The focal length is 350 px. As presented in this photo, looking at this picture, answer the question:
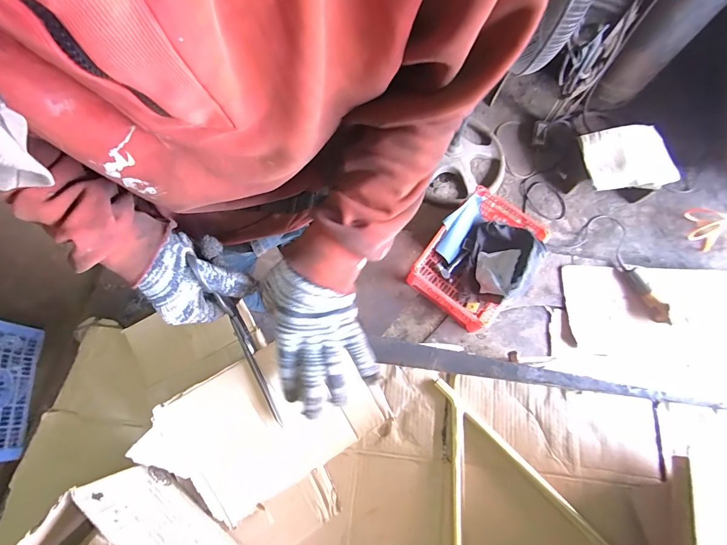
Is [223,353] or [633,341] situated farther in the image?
[633,341]

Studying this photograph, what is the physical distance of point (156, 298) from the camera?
0.375 meters

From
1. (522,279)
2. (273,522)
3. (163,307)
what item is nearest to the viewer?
(163,307)

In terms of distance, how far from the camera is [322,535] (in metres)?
0.432

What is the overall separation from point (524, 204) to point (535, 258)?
33.4cm

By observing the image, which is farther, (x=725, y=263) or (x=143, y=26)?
(x=725, y=263)

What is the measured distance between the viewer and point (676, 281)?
1.153m

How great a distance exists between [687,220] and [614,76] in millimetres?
626

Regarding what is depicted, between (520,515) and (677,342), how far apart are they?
42.68 inches

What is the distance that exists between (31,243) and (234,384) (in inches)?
51.02

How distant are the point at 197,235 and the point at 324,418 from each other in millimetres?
290

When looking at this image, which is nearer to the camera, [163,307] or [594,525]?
[163,307]

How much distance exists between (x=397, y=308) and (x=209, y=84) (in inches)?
43.64

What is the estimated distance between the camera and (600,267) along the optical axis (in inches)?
49.43

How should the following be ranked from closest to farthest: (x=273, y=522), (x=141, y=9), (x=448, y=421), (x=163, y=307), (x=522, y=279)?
(x=141, y=9), (x=163, y=307), (x=273, y=522), (x=448, y=421), (x=522, y=279)

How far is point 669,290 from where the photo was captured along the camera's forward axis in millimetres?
1167

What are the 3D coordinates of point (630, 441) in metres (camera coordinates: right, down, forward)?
(0.368, 0.232, 0.482)

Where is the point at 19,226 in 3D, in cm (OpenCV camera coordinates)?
(-120.1, -16.2, 122.4)

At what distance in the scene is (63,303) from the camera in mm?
1209

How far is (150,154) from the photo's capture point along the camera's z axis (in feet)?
0.954

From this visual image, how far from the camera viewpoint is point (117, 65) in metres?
0.162

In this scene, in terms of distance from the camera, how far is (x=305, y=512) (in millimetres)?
437

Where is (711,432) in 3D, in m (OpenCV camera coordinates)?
(0.498, 0.229, 0.502)
